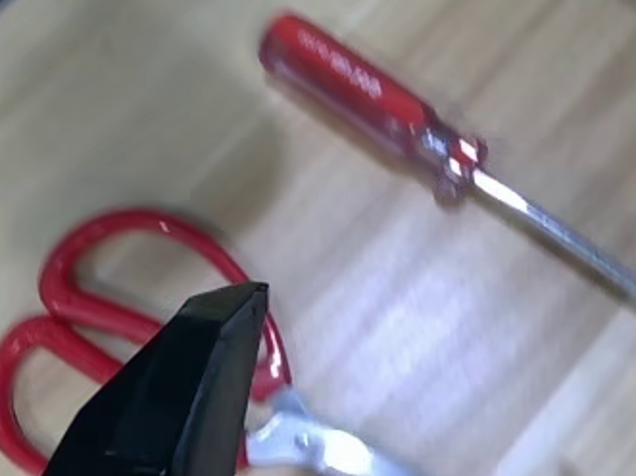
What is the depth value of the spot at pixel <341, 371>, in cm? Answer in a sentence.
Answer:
From the viewpoint of this photo, the spot at pixel <341, 371> is 24.6 cm away.
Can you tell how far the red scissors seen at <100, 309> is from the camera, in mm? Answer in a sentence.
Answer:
The red scissors seen at <100, 309> has a depth from the camera of 256 mm.
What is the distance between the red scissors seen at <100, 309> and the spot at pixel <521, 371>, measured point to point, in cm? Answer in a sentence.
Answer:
In the real scene, the red scissors seen at <100, 309> and the spot at pixel <521, 371> are separated by 13.8 cm, point to point.
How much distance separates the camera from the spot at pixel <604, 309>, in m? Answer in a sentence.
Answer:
Measured from the camera, the spot at pixel <604, 309> is 0.238 m away.
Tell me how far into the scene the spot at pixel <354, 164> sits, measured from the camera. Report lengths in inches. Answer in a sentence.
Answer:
The spot at pixel <354, 164> appears at a camera distance of 10.5 in.
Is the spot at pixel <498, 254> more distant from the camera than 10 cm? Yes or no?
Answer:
yes
